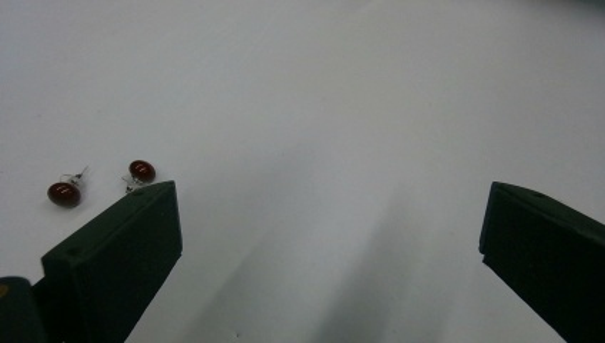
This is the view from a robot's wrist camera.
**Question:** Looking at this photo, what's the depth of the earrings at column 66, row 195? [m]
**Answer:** Maybe 0.13 m.

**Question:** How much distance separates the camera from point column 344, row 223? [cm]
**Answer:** It's about 14 cm away.

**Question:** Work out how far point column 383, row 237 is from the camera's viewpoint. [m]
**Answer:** 0.14 m.

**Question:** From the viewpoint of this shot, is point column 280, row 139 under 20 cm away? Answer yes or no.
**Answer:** yes

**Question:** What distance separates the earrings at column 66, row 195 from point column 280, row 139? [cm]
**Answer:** That's roughly 10 cm.

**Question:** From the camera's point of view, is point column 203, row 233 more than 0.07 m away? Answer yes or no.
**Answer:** yes

